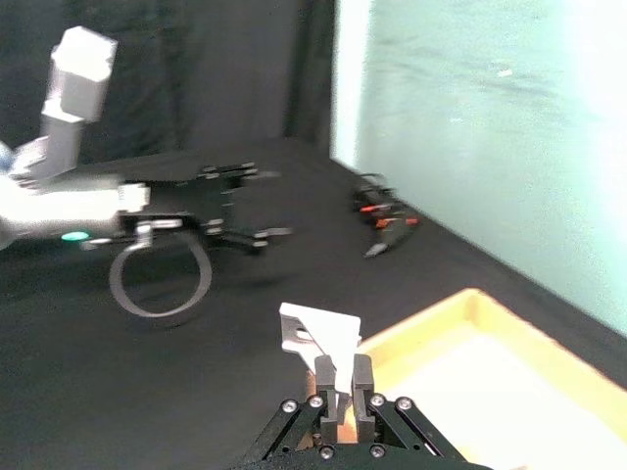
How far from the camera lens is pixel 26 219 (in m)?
0.30

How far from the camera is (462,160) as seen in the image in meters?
0.84

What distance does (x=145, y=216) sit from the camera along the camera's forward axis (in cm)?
33.3

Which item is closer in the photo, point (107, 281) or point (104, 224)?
point (104, 224)

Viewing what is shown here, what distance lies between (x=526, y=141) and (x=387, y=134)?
0.38 metres

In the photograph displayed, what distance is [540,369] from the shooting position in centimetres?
35.3

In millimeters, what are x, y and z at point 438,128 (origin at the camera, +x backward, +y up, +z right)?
(-880, 245, 288)

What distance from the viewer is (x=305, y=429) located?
121 millimetres

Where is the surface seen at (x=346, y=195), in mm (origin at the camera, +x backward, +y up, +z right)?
(-637, 66, 55)

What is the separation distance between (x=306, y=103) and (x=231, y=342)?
735 mm

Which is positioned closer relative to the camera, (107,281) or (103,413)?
(103,413)

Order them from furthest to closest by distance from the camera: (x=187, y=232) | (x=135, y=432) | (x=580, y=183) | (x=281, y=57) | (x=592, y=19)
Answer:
(x=281, y=57), (x=580, y=183), (x=592, y=19), (x=187, y=232), (x=135, y=432)

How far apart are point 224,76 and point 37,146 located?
59.4 centimetres

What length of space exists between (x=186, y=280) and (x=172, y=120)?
1.636 feet

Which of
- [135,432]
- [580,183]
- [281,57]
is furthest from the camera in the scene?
[281,57]

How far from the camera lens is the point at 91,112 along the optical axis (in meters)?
0.25

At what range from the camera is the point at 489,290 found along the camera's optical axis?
1.497 feet

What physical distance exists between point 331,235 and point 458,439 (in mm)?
298

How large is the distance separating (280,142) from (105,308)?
0.54 metres

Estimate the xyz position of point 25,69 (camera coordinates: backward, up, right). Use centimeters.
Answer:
(-67.6, 29.5, -50.7)

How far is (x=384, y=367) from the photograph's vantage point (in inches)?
13.84

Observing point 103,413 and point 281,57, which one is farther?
point 281,57

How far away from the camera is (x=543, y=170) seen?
2.295ft
